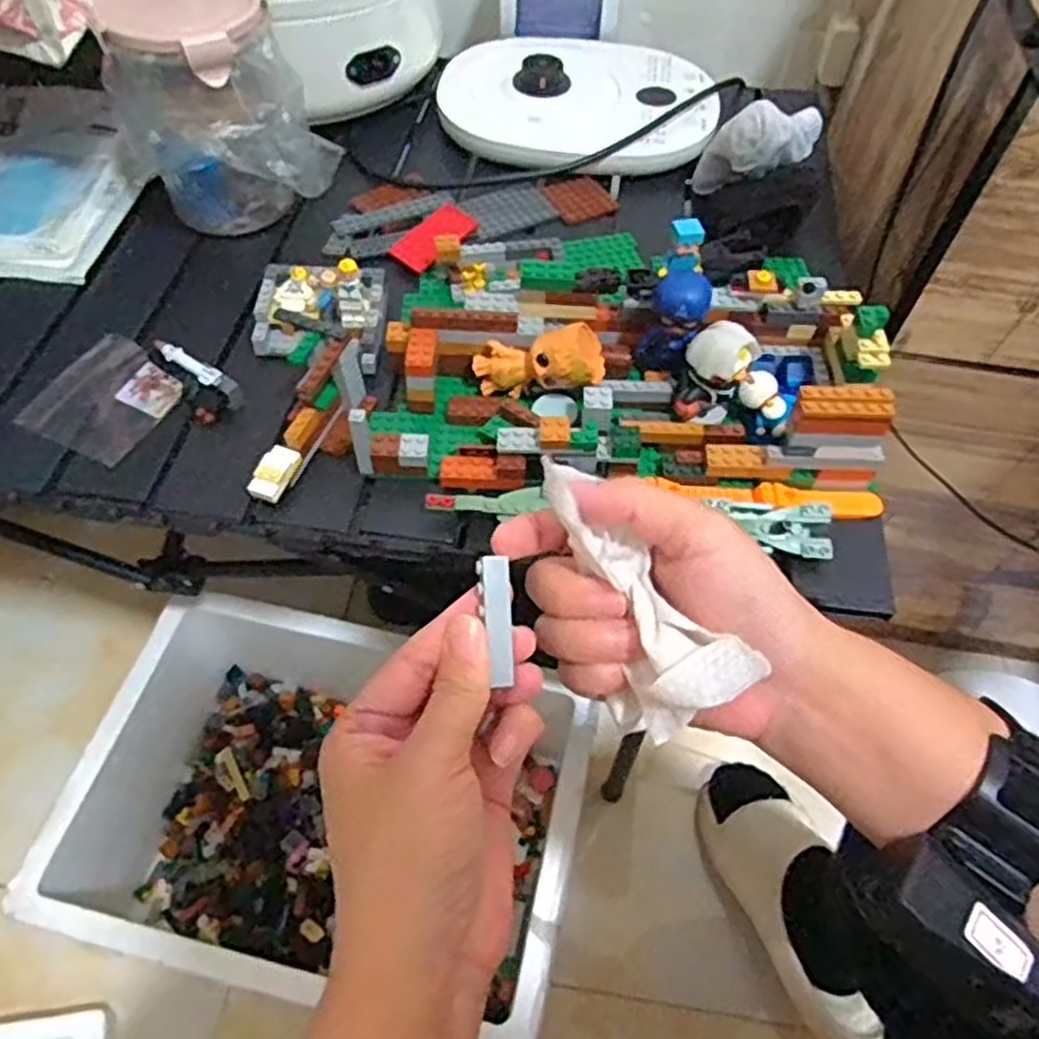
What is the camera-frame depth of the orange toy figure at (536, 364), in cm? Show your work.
Edges: (474, 376), (602, 348)
Real size across the view ≈ 7.9 cm
Size in the image = √((602 − 474)² + (376 − 348)²) = 131 px
Focal length ≈ 780 px
Distance = focal length × real size / size in the image = 780 × 7.9 / 131 = 47.0 cm
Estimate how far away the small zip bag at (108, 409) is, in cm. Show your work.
Edges: (46, 439), (139, 345)
Real size across the view ≈ 8.2 cm
Size in the image = √((139 − 46)² + (439 − 345)²) = 132 px
Distance = focal length × real size / size in the image = 780 × 8.2 / 132 = 48.5 cm
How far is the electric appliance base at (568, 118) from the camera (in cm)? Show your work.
Edges: (435, 92), (719, 120)
Real size across the view ≈ 24.4 cm
Size in the image = √((719 − 435)² + (120 − 92)²) = 285 px
Distance = focal length × real size / size in the image = 780 × 24.4 / 285 = 66.8 cm
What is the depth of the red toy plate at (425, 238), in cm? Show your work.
Edges: (399, 264), (465, 212)
Real size across the view ≈ 6.1 cm
Size in the image = √((465 − 399)² + (264 − 212)²) = 84 px
Distance = focal length × real size / size in the image = 780 × 6.1 / 84 = 56.6 cm
